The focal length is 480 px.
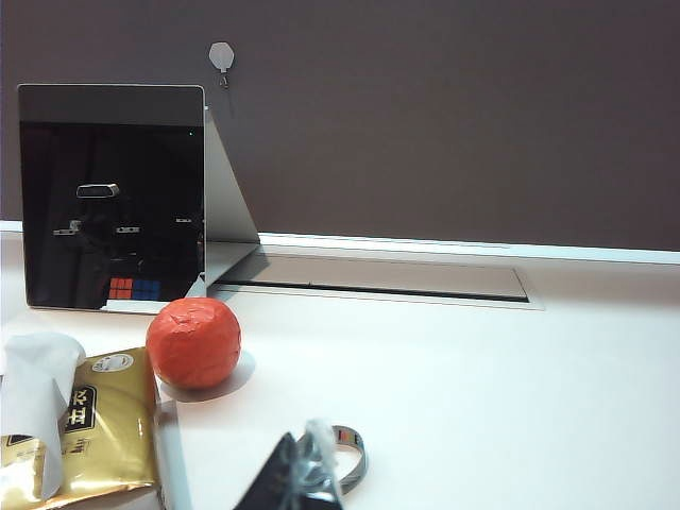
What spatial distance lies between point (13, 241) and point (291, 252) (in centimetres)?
40.5

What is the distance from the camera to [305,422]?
0.359 metres

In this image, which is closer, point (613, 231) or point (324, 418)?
point (324, 418)

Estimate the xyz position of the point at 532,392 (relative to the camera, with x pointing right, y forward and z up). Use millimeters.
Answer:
(152, 394, -113)

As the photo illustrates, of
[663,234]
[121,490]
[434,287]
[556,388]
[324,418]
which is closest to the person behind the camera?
[121,490]

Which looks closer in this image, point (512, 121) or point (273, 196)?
point (512, 121)

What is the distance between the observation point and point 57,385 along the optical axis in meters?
0.265

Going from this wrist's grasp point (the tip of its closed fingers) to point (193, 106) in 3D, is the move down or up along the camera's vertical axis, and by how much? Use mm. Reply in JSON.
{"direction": "up", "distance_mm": 181}

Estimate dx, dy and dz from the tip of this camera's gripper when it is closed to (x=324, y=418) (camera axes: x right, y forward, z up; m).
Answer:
(-0.007, 0.267, -0.086)

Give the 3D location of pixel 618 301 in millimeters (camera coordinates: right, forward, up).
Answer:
(306, 545, -54)

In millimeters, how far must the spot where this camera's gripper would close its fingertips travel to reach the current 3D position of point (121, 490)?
180

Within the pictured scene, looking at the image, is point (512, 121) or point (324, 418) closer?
point (324, 418)

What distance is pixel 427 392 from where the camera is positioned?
15.48 inches

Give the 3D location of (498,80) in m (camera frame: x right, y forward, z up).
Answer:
(0.180, 0.573, 0.205)

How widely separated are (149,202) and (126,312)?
11.9 centimetres

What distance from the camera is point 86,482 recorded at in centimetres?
23.0

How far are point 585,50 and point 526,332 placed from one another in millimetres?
329

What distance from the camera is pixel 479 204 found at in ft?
2.096

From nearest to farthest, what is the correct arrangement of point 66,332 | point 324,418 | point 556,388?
point 324,418, point 556,388, point 66,332

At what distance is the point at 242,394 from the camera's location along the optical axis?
38.8 centimetres

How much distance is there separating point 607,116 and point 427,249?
0.882ft

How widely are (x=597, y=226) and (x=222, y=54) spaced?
0.524 metres

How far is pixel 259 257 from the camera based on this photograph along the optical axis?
0.651 meters

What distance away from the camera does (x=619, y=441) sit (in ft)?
1.128

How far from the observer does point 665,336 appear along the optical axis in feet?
1.559

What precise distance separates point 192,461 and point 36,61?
1.861 feet

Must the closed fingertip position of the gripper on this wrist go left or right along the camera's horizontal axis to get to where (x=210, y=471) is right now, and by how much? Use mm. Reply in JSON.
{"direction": "left", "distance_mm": 79}
